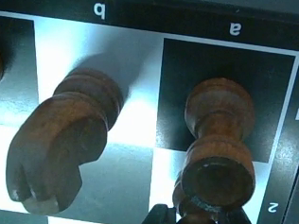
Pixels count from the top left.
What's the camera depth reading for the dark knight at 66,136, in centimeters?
~7.2 centimeters

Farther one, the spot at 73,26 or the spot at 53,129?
the spot at 73,26

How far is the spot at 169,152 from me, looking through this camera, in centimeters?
~10.3 centimeters

